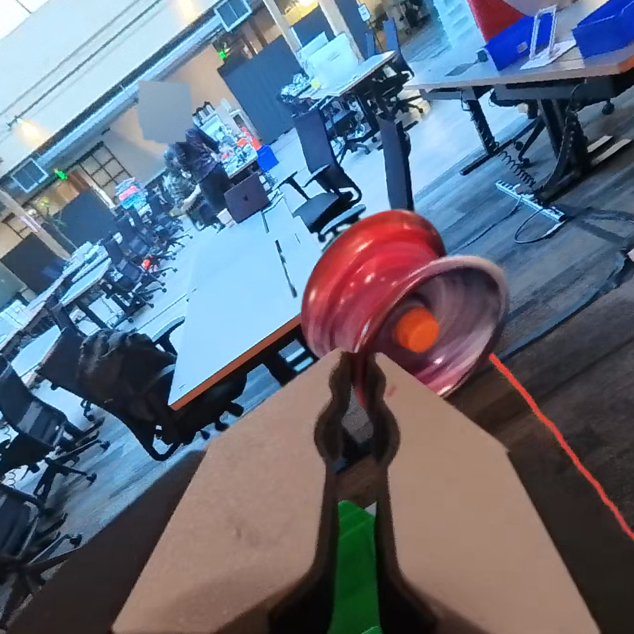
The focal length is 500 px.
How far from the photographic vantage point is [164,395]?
2.171 metres

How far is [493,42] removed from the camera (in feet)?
8.292

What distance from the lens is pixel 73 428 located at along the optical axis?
14.923 ft

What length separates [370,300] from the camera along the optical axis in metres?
0.147

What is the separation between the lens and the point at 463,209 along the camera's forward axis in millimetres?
3568

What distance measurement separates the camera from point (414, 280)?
5.43 inches

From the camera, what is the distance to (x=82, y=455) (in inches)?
168.00

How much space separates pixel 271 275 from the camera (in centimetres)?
230.2
